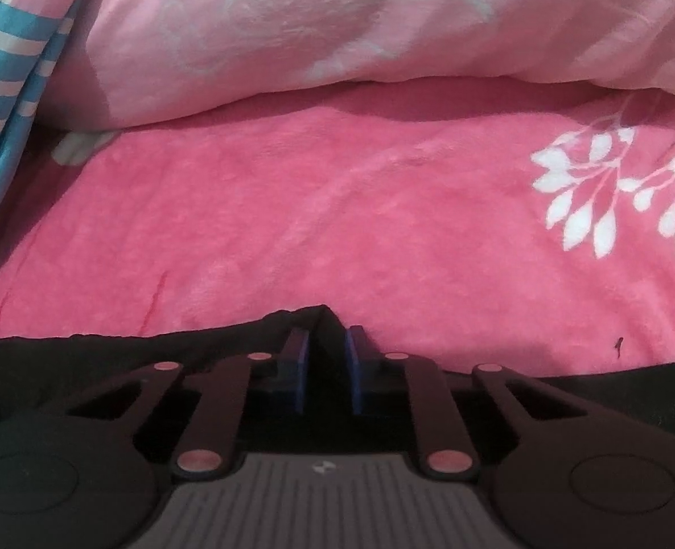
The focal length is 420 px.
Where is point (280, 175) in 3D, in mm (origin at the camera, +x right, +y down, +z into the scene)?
(-29, -50, 205)

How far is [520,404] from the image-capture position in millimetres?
73

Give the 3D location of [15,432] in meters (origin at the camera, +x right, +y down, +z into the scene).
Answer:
(-0.054, 0.029, 0.053)

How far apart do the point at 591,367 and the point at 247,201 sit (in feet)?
0.584

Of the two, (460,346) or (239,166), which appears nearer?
(460,346)

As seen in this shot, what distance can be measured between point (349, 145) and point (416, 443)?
0.163m

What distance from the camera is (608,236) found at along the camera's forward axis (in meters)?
0.163

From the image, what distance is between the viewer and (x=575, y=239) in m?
0.166

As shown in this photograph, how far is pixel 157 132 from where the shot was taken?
0.236 m

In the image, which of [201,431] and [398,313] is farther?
[398,313]

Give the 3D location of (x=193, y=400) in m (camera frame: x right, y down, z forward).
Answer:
(-0.029, 0.026, 0.079)

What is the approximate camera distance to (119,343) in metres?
0.167

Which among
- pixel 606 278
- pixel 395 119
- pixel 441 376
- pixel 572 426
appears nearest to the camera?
pixel 572 426

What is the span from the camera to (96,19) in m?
0.165

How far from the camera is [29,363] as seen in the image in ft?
0.541

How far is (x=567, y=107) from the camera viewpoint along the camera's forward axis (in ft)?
0.573

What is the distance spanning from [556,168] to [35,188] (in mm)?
345

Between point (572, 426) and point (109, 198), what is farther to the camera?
point (109, 198)

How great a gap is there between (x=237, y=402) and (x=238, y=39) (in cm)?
16.1

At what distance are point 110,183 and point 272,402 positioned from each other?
21.5 cm

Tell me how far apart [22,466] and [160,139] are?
0.746 feet

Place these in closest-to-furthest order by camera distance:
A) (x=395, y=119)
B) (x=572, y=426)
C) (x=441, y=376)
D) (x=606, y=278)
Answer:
(x=572, y=426), (x=441, y=376), (x=606, y=278), (x=395, y=119)

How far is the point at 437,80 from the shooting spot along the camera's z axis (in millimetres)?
191
